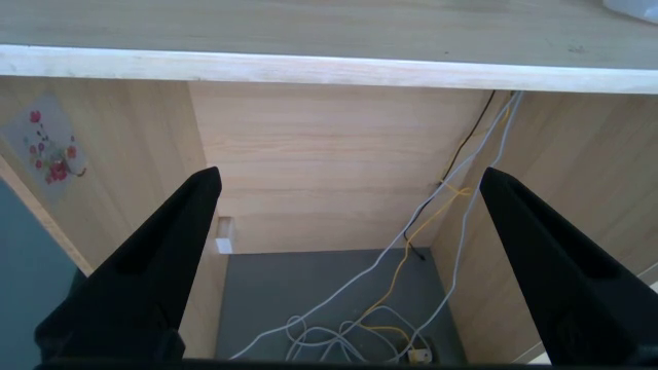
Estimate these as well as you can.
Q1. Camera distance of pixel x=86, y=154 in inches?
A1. 15.0 inches

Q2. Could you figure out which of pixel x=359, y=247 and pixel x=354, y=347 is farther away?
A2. pixel x=359, y=247

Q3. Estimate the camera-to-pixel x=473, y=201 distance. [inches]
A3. 40.6 inches

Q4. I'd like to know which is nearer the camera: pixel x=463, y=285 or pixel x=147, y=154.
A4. pixel x=147, y=154

